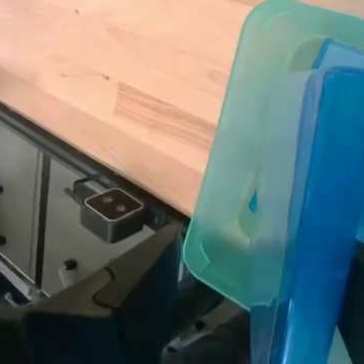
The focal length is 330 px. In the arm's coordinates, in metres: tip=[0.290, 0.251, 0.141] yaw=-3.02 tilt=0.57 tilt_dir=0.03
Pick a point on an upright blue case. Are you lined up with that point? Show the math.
Upright blue case: at (324, 152)
Going straight down, the gripper lands at: (350, 153)
Error right in the image ≈ 0.023 m, after correcting for the viewing angle (in raw pixels, the point is left of the landing spot)
Error up in the image ≈ 0.034 m
Image right, in the arm's axes = (cos(yaw), sin(yaw)) = (cos(-3.02), sin(-3.02)) = (-0.993, -0.121)
Image up, in the arm's axes = (-sin(yaw), cos(yaw)) = (0.121, -0.993)
Move = error right × image right + error up × image up = 0.023 × (-0.993, -0.121) + 0.034 × (0.121, -0.993) = (-0.019, -0.037) m
Goal = tip + move = (0.290, 0.251) + (-0.019, -0.037) = (0.271, 0.214) m
Length of the move = √((-0.019)² + (-0.037)²) = 0.042 m
Lined up (within 0.02 m)? 0.042 ≥ 0.02, so no
